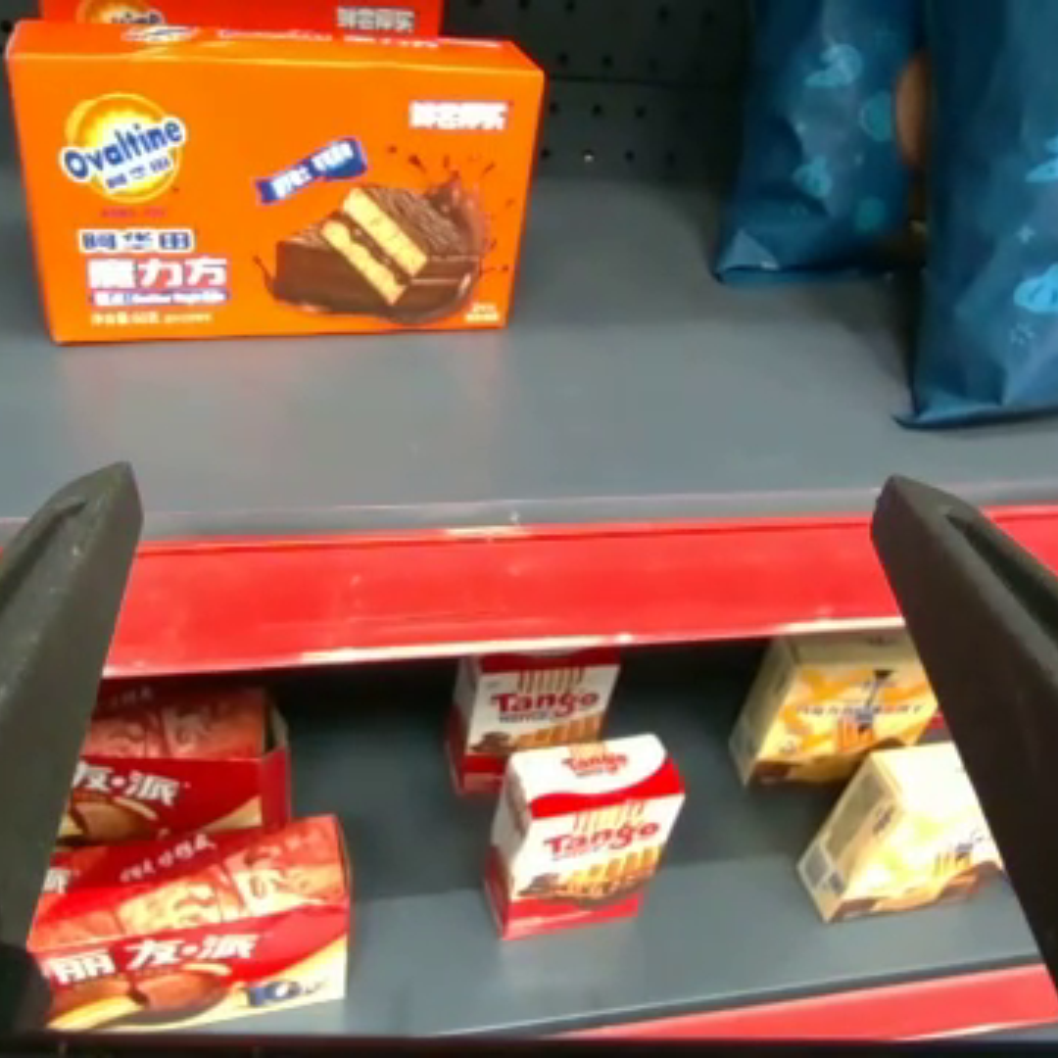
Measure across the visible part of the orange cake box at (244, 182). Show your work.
Actual size ≈ 17.2 cm
Endpoints: (24, 182), (527, 182)
Size in pixels = 527 - 24 = 503 px
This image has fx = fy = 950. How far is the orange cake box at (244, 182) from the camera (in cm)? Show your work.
Distance = focal length · actual size / size in pixels = 950 · 17.2 / 503 = 32.5 cm
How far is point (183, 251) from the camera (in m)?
0.330
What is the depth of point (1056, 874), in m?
0.085
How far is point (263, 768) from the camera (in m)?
0.561
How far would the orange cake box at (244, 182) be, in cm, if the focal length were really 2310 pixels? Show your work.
Distance = focal length · actual size / size in pixels = 2310 · 17.2 / 503 = 79.0 cm
